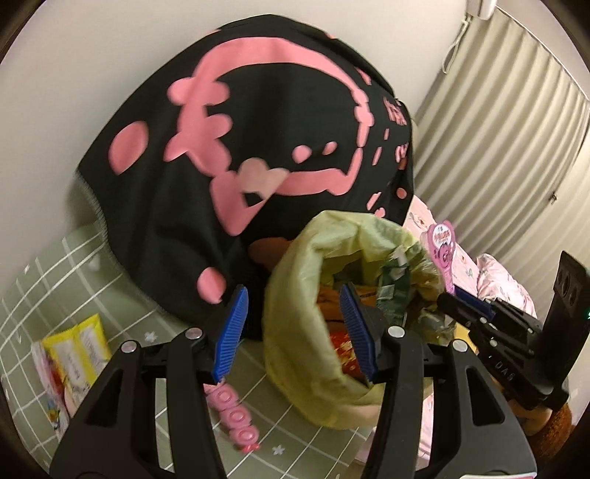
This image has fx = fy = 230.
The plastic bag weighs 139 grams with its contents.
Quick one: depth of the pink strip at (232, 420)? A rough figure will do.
The pink strip at (232, 420) sits about 17 centimeters away.
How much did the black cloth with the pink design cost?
The photo doesn't show what the black cloth cost, so I can't tell.
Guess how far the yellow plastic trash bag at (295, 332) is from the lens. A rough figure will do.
Approximately 18 centimeters.
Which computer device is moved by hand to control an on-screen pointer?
A mouse
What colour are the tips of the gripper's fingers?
Blue
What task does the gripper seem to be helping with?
Putting rubbish into a bag
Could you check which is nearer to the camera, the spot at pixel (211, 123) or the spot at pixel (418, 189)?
The spot at pixel (211, 123) sits closer.
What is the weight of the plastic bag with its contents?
The plastic bag with its contents weighs 139 grams.
